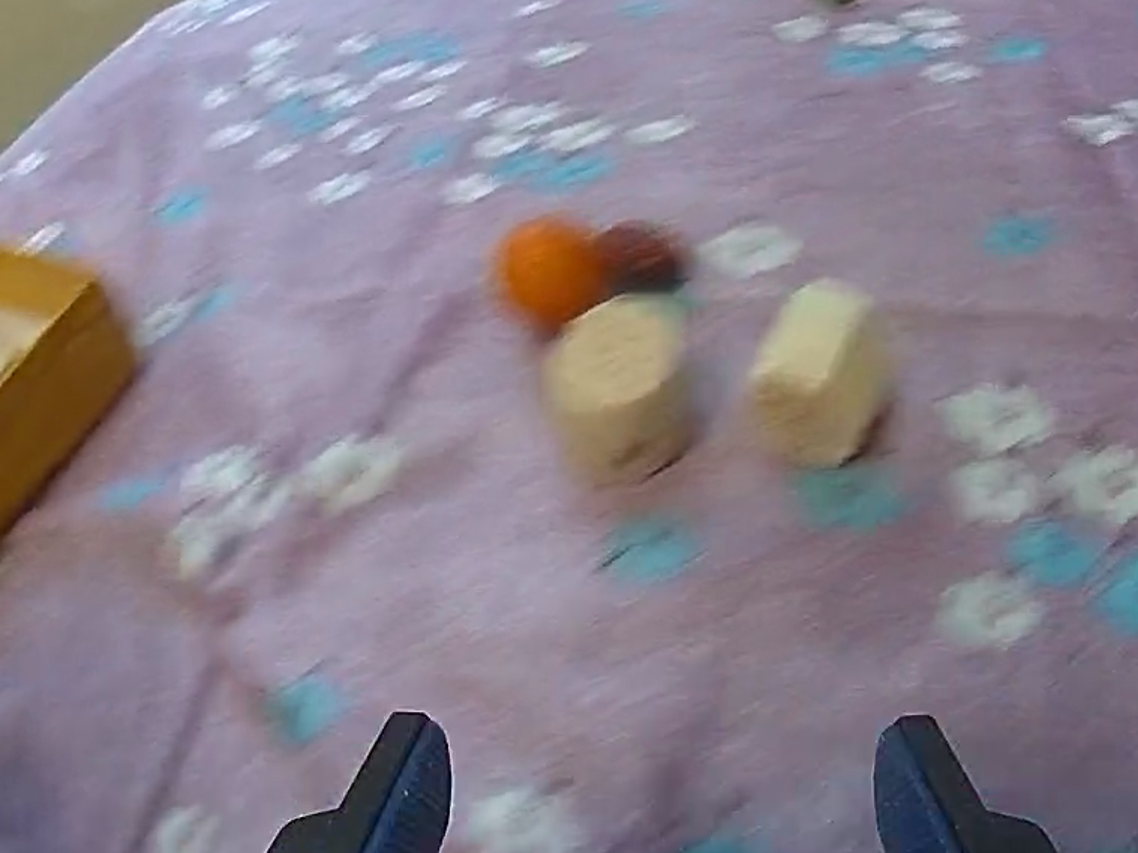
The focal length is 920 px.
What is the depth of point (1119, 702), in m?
0.175
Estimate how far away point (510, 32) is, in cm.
43.6
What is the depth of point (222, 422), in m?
0.269
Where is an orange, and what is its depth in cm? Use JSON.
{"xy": [548, 267], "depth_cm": 25.2}
